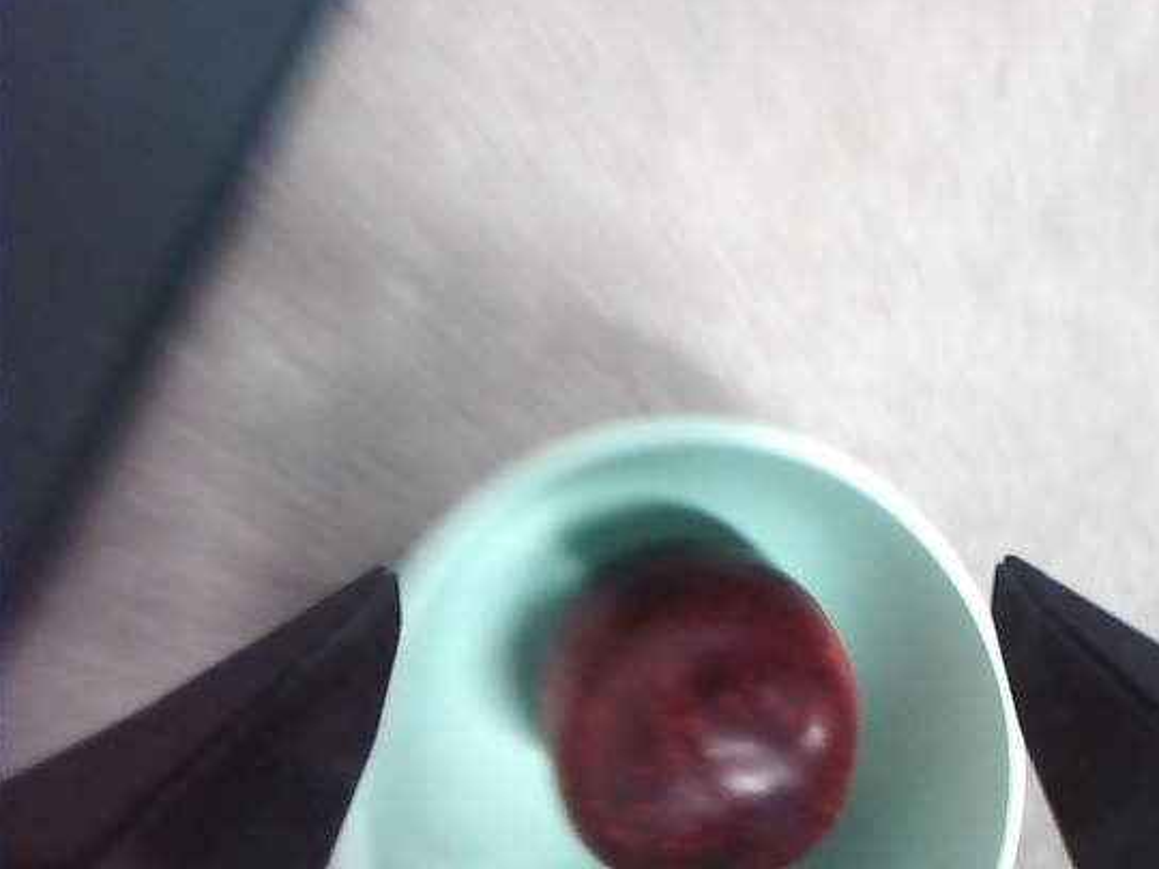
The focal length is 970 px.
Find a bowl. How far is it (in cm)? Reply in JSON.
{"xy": [921, 591], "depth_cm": 18.8}
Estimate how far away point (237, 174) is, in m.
0.214
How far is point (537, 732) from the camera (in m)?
0.215
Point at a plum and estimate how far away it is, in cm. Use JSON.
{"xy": [696, 709], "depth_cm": 16.8}
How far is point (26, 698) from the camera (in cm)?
20.3
